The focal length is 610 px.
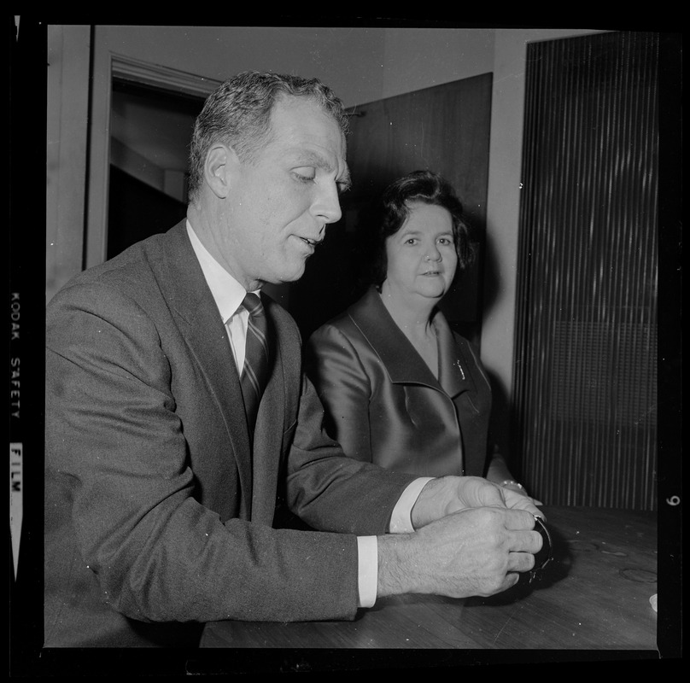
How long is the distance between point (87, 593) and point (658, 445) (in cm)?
102

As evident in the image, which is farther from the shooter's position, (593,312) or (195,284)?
(593,312)

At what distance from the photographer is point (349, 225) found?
113 cm

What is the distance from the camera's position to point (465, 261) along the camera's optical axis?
1202mm

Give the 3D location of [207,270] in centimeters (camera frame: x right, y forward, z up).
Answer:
(-24, 106, 12)

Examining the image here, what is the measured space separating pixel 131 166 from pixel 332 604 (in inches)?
32.1

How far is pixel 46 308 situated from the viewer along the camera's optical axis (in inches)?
39.4

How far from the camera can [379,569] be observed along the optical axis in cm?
90

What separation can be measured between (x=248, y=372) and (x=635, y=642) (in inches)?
30.4

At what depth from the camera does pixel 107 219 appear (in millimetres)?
1128

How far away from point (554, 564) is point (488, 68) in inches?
35.4

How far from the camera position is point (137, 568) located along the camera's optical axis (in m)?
0.86

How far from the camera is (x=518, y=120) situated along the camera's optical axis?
3.95 ft

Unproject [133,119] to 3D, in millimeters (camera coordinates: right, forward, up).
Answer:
(-380, 1100, 399)

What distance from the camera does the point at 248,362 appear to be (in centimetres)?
109

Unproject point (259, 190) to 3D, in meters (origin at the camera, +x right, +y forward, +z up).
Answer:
(-0.15, 1.06, 0.26)

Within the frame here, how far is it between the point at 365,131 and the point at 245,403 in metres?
0.54

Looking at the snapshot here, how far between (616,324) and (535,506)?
1.25 feet

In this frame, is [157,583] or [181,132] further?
[181,132]

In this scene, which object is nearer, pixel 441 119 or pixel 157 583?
pixel 157 583

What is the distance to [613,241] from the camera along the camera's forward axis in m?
1.19
